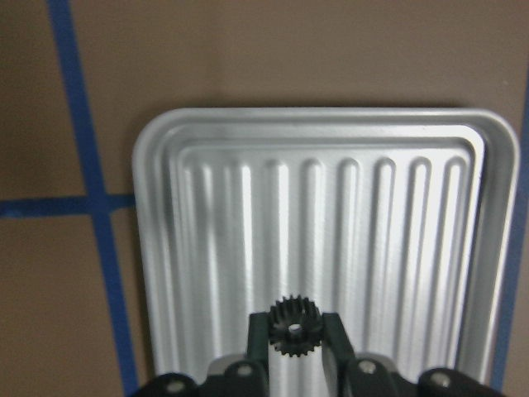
the ribbed metal tray/the small black bearing gear closer to camera:
the small black bearing gear
Distance (the small black bearing gear at (x=294, y=318), the ribbed metal tray at (x=372, y=212)):
9.1 centimeters
the small black bearing gear measured width:
2.0 centimeters
